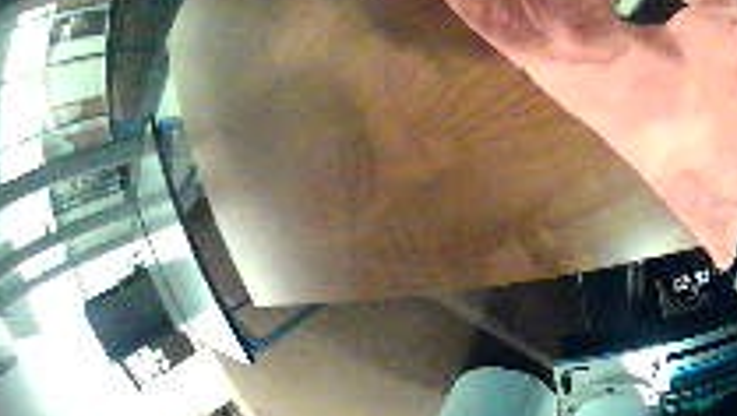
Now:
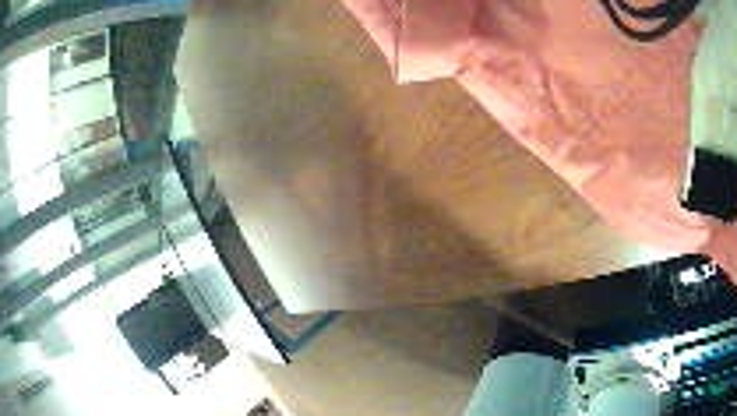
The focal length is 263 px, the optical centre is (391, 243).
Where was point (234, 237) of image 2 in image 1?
[210, 229]
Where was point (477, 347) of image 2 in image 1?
[448, 359]
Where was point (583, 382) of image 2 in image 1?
[569, 392]
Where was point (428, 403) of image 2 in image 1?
[396, 415]
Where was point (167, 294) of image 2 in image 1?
[137, 284]
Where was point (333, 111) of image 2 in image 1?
[328, 90]
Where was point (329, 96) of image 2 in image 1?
[326, 75]
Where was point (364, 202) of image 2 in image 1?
[351, 190]
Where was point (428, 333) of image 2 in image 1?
[400, 343]
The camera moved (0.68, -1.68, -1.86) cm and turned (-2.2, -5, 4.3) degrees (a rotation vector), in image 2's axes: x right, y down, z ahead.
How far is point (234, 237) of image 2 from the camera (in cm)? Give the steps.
Match in image 1: (210, 229)
Lens distortion: too large to triangulate
Depth ~ 225.9 cm
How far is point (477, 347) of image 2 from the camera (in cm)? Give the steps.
Match in image 1: (448, 359)
Lens distortion: too large to triangulate
Depth ~ 132.1 cm
